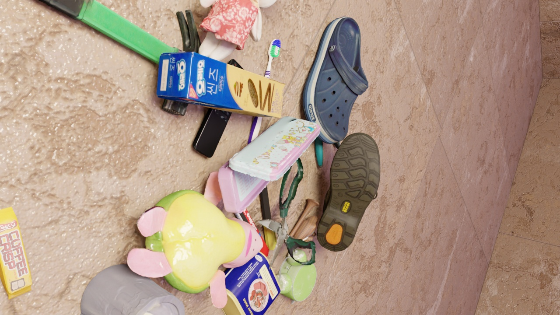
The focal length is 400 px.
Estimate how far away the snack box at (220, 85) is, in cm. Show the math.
Edges: (158, 71), (283, 96)
Actual size across the view ≈ 17.5 cm
Apparent size = √((283 − 158)² + (96 − 71)²) = 127 px
Depth = focal length × actual size ÷ apparent size = 400 × 17.5 ÷ 127 = 55.1 cm
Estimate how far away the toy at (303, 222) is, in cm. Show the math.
Edges: (317, 201), (298, 239)
Actual size across the view ≈ 8.4 cm
Apparent size = √((317 − 298)² + (239 − 201)²) = 42 px
Depth = focal length × actual size ÷ apparent size = 400 × 8.4 ÷ 42 = 80.0 cm
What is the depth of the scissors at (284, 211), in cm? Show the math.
Edges: (296, 160), (312, 264)
Actual size across the view ≈ 19.1 cm
Apparent size = √((312 − 296)² + (264 − 160)²) = 105 px
Depth = focal length × actual size ÷ apparent size = 400 × 19.1 ÷ 105 = 72.8 cm
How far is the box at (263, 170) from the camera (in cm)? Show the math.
Edges: (225, 210), (319, 125)
Actual size across the view ≈ 19.4 cm
Apparent size = √((319 − 225)² + (210 − 125)²) = 127 px
Depth = focal length × actual size ÷ apparent size = 400 × 19.4 ÷ 127 = 61.1 cm
